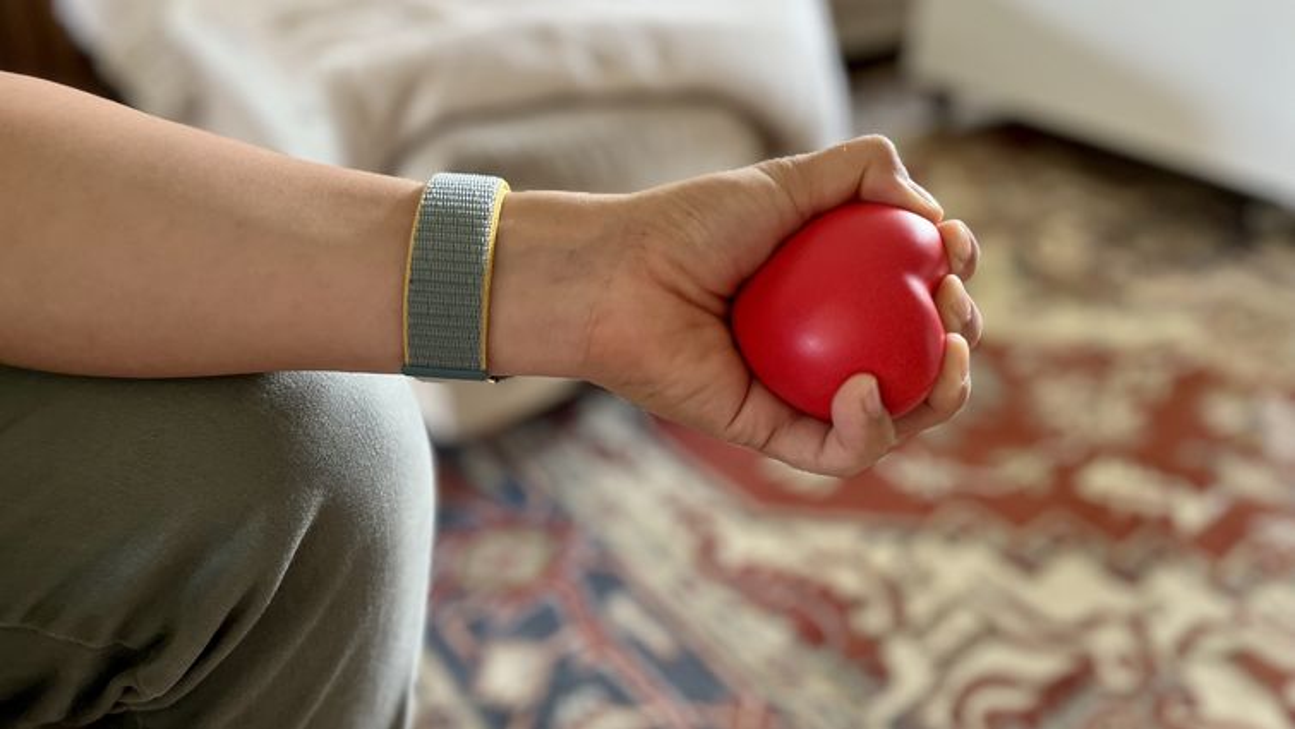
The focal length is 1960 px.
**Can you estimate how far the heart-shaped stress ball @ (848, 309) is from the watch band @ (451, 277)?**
12 centimetres

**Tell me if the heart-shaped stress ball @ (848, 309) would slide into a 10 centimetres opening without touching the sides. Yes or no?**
Yes

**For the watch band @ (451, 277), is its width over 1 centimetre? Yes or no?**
Yes

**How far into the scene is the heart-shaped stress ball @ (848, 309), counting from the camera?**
58 centimetres

